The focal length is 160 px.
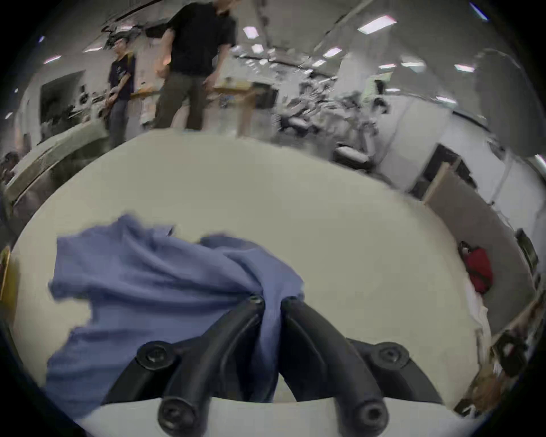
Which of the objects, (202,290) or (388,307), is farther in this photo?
(388,307)

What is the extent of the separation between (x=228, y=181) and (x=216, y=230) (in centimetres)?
18.4

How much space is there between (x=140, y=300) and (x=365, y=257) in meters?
0.40

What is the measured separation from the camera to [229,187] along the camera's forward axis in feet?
1.31

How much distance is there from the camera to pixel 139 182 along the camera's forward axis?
33.4 centimetres

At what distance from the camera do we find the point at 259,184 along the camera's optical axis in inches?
17.23

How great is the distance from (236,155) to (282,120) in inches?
120.75

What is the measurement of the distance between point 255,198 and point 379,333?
38.3 cm

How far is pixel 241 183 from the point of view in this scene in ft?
1.39

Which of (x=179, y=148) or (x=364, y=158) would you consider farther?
(x=364, y=158)

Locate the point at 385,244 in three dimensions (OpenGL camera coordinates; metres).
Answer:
(0.305, -0.069, -0.369)

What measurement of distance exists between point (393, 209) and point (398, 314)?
0.50 metres

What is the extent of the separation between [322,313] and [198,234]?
0.24 m

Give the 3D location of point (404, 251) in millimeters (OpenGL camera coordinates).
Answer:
(383, -95, -367)

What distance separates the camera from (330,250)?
310mm

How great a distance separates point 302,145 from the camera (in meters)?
2.82

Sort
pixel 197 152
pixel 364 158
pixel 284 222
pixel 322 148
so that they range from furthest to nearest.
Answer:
pixel 322 148, pixel 364 158, pixel 197 152, pixel 284 222

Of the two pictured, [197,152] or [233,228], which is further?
[197,152]

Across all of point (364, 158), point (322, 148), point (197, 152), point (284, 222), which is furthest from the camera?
point (322, 148)

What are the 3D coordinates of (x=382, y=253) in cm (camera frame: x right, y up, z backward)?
(27.3, -8.6, -33.9)

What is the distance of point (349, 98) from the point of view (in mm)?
1524

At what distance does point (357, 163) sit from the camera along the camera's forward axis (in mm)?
2033

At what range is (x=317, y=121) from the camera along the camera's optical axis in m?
3.93
